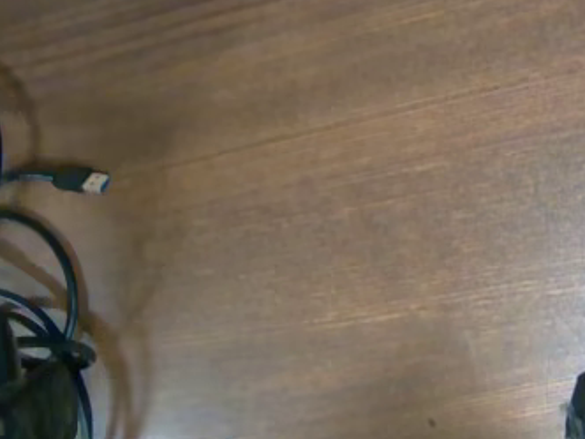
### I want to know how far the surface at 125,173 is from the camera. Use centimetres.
34.5

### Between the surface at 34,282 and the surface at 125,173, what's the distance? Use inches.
3.7

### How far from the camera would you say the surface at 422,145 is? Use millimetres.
298

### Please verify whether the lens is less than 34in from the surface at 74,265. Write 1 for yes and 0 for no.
1

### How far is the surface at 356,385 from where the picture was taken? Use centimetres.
32.0

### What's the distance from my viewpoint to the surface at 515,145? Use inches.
11.3

